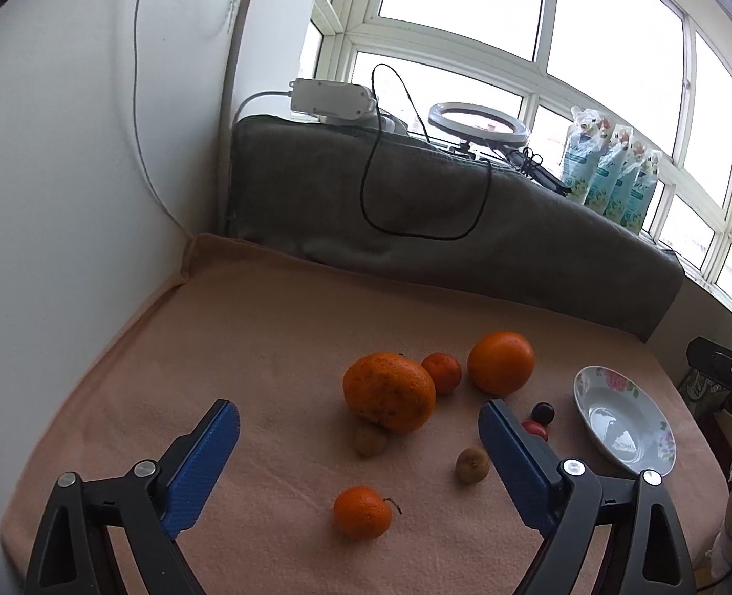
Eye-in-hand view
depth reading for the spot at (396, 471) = 8 inches.
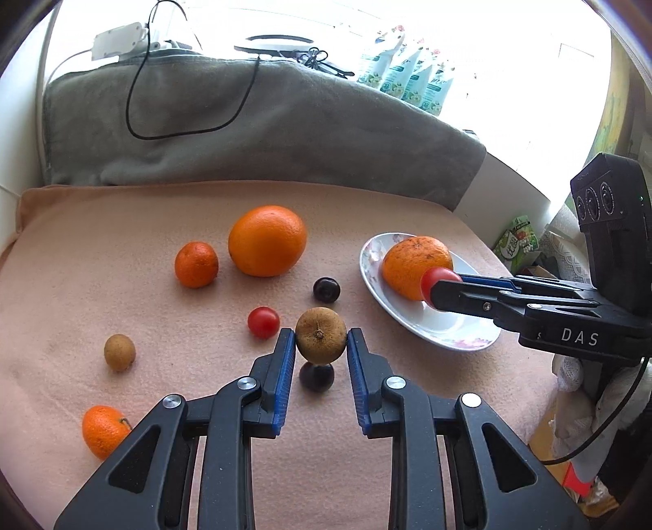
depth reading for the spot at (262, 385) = 3 inches.
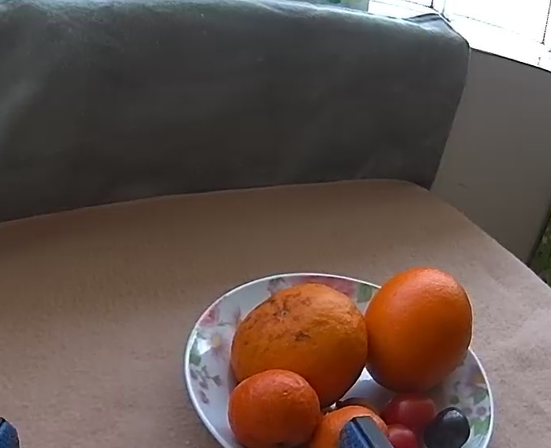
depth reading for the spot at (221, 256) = 15 inches.
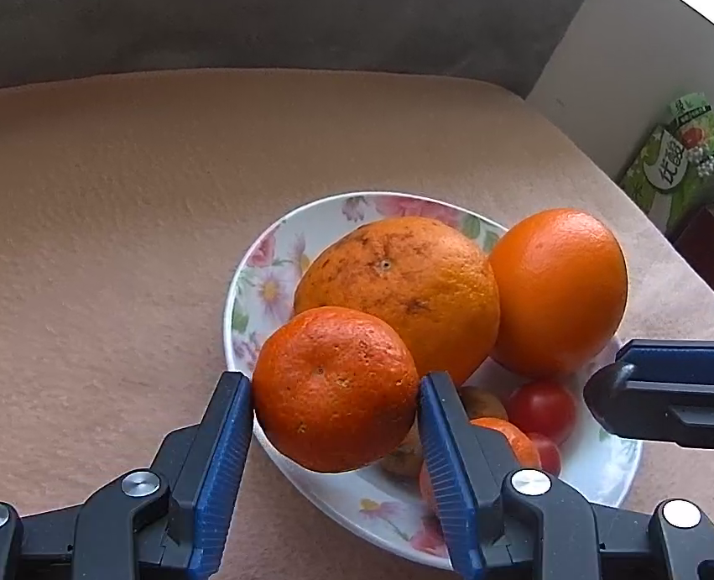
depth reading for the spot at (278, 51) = 13 inches.
